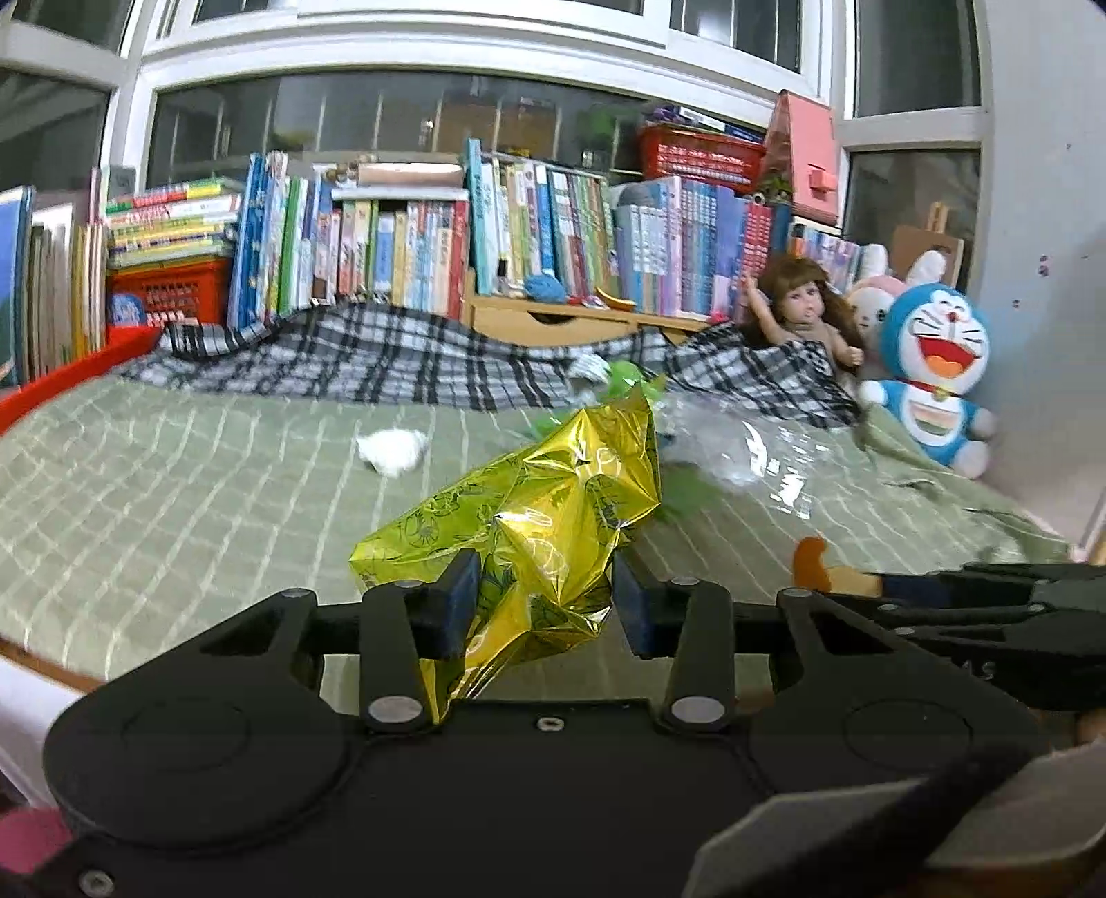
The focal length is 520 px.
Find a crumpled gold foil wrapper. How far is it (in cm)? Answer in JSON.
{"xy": [547, 512], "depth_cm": 15.1}
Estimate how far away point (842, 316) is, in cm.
67.5
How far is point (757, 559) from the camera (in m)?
0.321
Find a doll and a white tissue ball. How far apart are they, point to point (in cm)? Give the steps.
Doll: pixel (806, 308), depth ≈ 67.8 cm
White tissue ball: pixel (391, 451), depth ≈ 36.3 cm
Offset across the image ≈ 52.9 cm
Depth offset = 67.8 - 36.3 = 31.5 cm
Straight-line distance = √(offset across the image² + depth offset²) = √(52.9² + 31.5²) = 61.6 cm
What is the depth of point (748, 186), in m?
0.760
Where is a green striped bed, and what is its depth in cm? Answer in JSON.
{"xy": [173, 498], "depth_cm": 28.5}
